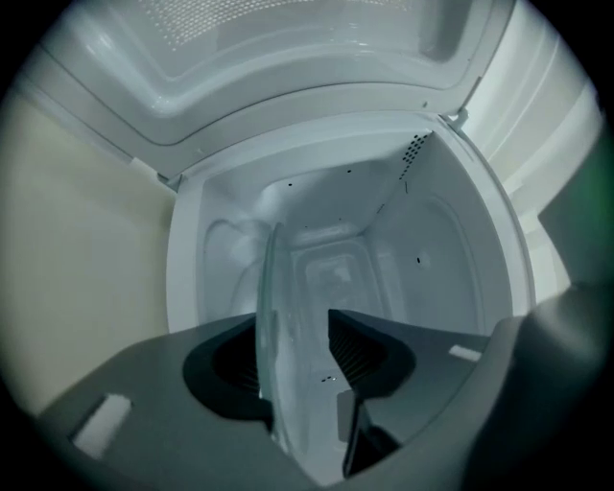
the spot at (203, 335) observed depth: 0.057m
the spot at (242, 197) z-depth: 0.112m
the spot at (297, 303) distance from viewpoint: 0.300m
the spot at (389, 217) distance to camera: 0.183m
